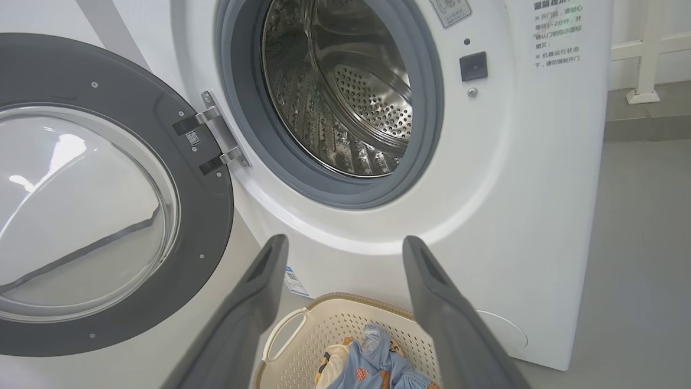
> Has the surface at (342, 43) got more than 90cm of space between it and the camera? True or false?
False
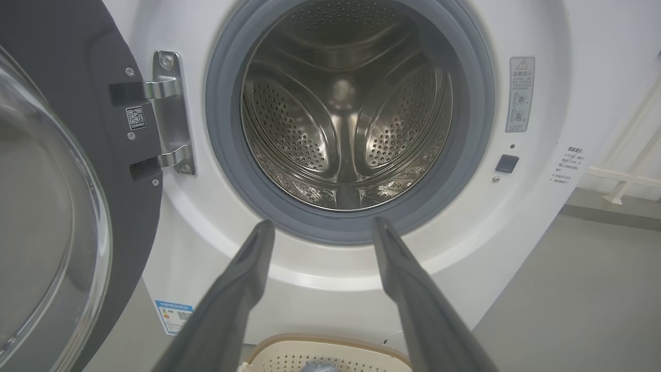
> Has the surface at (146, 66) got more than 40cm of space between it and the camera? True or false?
False
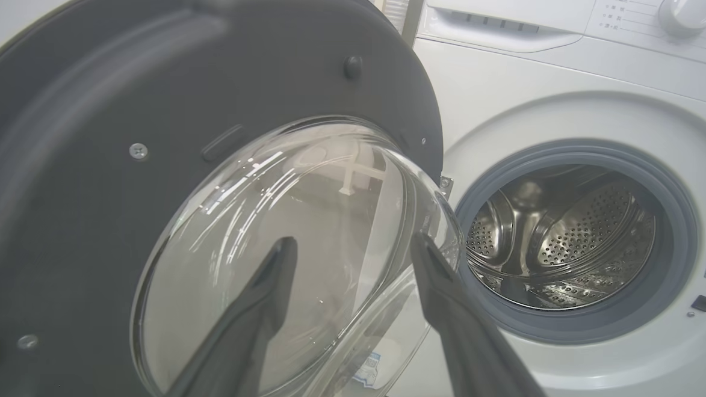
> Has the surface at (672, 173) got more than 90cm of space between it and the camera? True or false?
False
